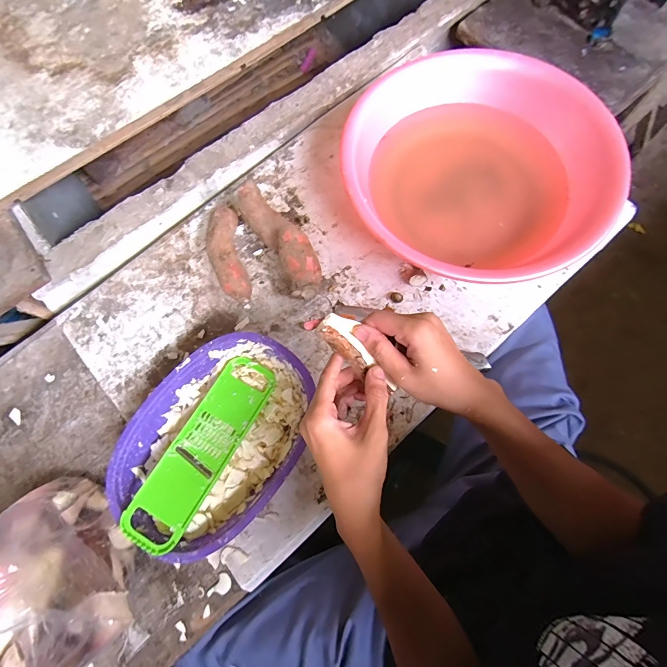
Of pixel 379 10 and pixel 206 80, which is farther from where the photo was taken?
pixel 379 10

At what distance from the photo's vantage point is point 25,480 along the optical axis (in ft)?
1.830

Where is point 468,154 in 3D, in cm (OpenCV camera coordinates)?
(24.5, -32.4, 65.5)

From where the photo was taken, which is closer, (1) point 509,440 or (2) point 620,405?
(1) point 509,440

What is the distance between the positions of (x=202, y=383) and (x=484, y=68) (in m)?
0.696

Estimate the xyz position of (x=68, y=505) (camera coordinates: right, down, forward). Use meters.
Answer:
(-0.359, 0.232, 0.490)

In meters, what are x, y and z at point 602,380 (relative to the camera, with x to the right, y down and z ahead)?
(0.859, 0.151, 1.154)

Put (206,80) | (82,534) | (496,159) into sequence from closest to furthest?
(82,534), (496,159), (206,80)

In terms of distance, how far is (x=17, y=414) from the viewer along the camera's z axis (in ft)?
1.932

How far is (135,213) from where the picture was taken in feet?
2.207

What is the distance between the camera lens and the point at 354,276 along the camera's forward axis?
2.055ft

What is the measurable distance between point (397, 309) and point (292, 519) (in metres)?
0.359

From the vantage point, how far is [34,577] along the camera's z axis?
41.7 centimetres

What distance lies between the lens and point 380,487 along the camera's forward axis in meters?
0.305

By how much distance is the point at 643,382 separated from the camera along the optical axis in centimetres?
114.9

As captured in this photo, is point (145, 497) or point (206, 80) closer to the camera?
point (145, 497)

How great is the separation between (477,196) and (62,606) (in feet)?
2.654

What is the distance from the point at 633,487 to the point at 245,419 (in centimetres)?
114.3

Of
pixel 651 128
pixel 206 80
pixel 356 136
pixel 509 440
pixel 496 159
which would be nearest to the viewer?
pixel 509 440

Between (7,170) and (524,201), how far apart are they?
92.6 centimetres

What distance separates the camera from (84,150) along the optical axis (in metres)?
0.674

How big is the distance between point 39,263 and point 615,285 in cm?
159.3

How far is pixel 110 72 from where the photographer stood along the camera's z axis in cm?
72.3
